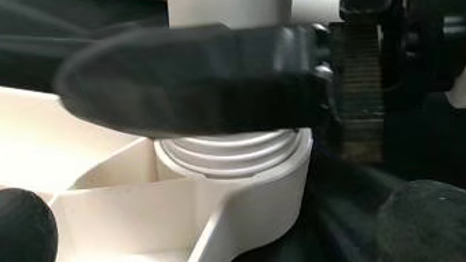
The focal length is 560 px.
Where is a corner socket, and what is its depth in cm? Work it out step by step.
Pixel: (239, 173)
Edge pixels: (160, 161), (295, 151)
Span in the image = √((295 − 160)² + (161 − 151)²) = 135 px
Real span ≈ 4.5 cm
Distance = focal length × real span / span in the image = 560 × 4.5 / 135 = 18.7 cm
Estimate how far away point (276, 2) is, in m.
0.156
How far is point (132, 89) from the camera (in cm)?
13.8
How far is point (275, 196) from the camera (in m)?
0.185
